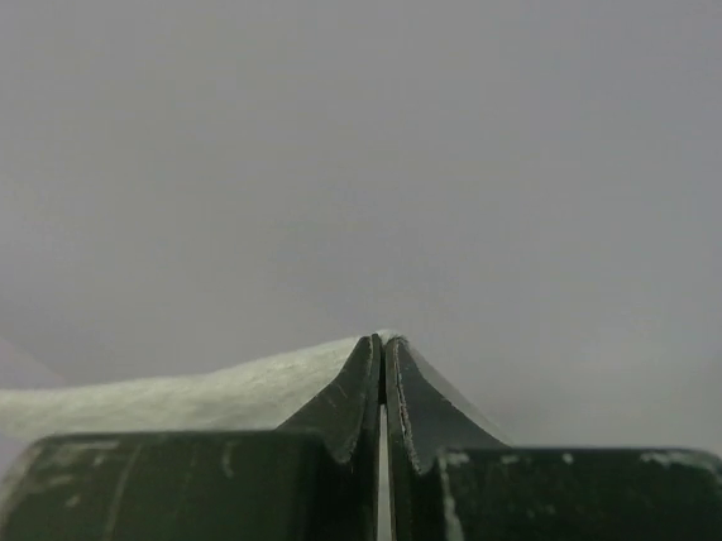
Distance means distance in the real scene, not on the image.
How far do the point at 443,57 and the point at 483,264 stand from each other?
6.65 inches

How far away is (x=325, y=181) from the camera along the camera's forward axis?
0.40m

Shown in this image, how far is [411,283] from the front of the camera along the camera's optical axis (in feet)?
1.48

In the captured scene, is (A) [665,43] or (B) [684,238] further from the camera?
(B) [684,238]

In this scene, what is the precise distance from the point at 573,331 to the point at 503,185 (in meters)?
0.17

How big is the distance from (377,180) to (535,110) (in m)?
0.13

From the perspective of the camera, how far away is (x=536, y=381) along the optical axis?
0.50 meters

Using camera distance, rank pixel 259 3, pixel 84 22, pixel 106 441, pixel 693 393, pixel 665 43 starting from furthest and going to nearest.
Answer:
pixel 693 393 > pixel 84 22 > pixel 259 3 > pixel 665 43 > pixel 106 441

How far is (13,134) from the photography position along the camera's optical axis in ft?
1.51

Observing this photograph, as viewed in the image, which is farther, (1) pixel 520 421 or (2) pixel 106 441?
(1) pixel 520 421

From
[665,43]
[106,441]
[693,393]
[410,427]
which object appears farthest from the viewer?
[693,393]

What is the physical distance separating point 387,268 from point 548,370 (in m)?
0.20

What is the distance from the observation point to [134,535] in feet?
0.10

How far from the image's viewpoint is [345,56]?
334 millimetres

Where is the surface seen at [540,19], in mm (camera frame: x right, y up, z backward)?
(104, 146, -286)

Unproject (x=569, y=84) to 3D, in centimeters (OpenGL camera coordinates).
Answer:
(12.9, 11.5, -30.4)

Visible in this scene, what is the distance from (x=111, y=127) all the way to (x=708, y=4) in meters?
0.43

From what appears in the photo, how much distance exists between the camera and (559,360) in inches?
18.43

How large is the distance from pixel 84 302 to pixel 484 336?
48.3 cm

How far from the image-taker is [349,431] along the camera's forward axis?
0.256 feet

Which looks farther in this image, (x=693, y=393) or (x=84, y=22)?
(x=693, y=393)

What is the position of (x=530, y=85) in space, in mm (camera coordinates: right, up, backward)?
(107, 117, -311)

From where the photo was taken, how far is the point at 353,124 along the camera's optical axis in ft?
1.20
